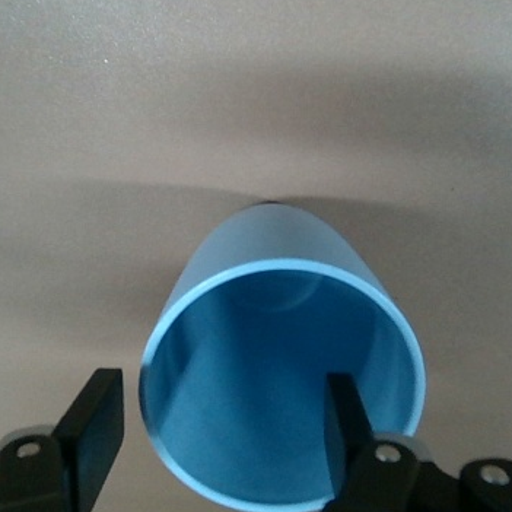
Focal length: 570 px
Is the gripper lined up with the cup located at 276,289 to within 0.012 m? no
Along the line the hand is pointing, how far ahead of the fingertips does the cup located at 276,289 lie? 0.093 m
